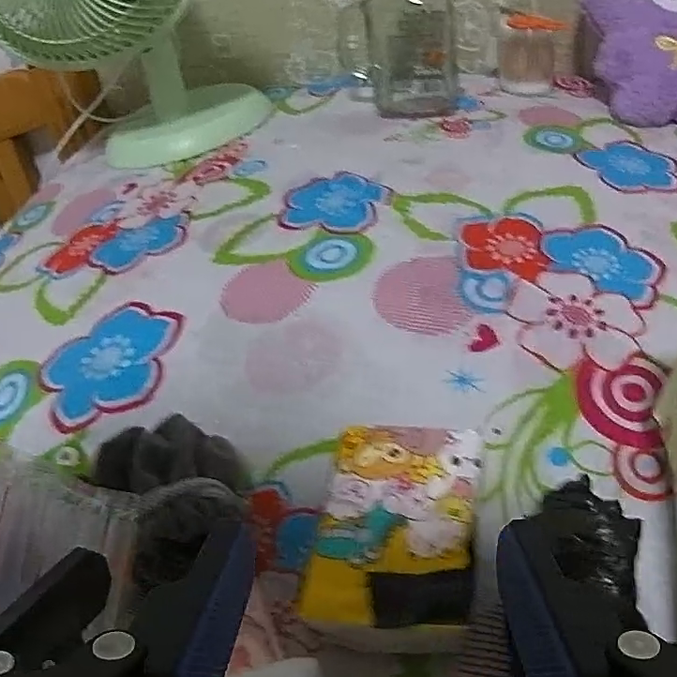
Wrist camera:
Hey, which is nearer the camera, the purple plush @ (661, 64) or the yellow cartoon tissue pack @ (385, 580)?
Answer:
Should be the yellow cartoon tissue pack.
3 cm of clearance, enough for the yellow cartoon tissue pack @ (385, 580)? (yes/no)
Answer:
no
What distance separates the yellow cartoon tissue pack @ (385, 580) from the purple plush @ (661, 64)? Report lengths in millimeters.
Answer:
Estimated: 478 mm.
